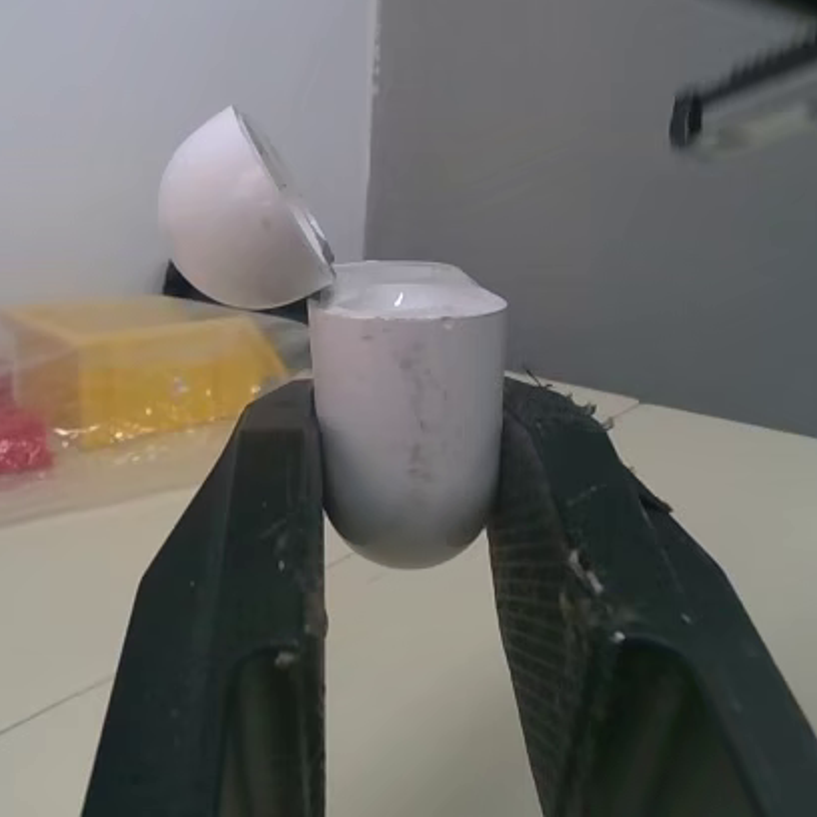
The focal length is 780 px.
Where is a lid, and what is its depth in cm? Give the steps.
Pixel: (247, 245)
Edges: (187, 140), (280, 305)
Span in the image = √((280 - 187)² + (305 - 140)²) = 189 px
Actual span ≈ 1.9 cm
Depth = focal length · actual span / span in the image = 780 · 1.9 / 189 = 7.8 cm
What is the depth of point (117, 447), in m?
0.483
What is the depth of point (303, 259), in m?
0.079
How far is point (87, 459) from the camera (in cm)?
46.1
